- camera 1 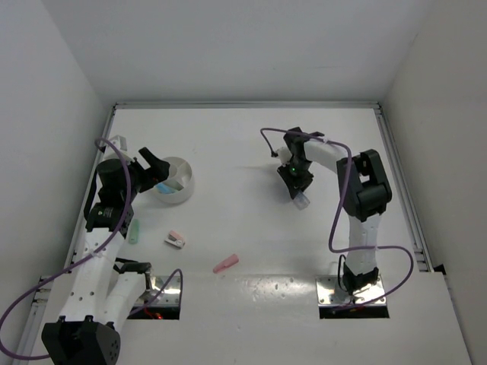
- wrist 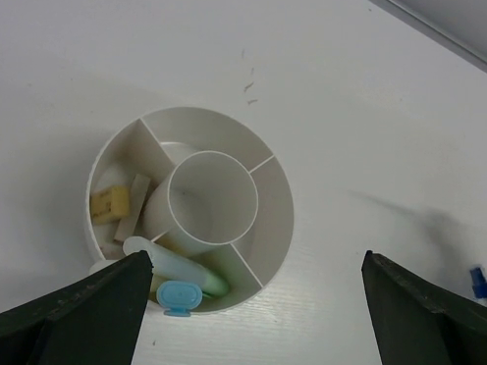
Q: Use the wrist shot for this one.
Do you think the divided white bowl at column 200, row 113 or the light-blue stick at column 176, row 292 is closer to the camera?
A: The light-blue stick.
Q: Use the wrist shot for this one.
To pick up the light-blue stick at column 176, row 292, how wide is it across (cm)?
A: Approx. 2.4 centimetres.
